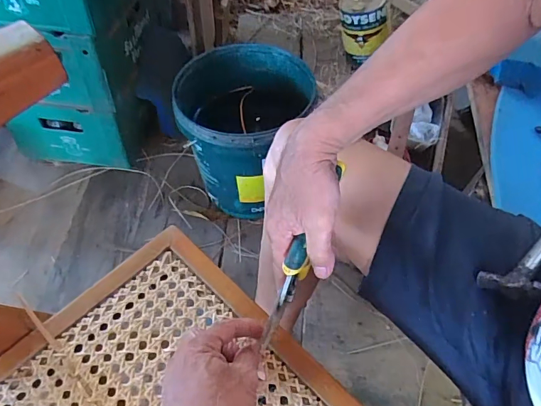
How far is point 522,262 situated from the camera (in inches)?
16.70

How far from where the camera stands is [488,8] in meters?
0.338

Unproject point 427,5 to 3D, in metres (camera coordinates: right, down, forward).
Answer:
(0.132, -0.165, 0.352)

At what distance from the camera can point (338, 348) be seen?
860mm

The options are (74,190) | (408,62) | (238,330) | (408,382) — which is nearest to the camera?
(408,62)

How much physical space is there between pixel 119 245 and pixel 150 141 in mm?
333

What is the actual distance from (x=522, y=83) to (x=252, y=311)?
666 millimetres

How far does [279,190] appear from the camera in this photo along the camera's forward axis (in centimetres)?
38.8

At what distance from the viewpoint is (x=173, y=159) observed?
4.082 ft

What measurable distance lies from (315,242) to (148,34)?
1.015m

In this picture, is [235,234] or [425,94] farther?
[235,234]

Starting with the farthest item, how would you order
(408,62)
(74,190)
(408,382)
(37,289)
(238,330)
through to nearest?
(74,190) > (37,289) > (408,382) > (238,330) > (408,62)

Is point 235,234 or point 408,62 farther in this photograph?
point 235,234

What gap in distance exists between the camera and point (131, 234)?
106.5 cm

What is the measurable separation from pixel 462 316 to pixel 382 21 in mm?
1150

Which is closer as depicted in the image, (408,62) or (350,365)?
(408,62)

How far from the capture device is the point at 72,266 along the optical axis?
1001 millimetres

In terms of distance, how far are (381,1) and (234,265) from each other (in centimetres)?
95.1

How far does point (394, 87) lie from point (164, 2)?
41.25 inches

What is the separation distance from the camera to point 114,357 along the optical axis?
0.417 metres

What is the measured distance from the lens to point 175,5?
1.253 m

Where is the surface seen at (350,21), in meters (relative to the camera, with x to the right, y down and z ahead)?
(0.258, -0.581, 1.350)

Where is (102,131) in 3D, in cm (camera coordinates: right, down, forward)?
(-43.8, -18.6, 109.3)
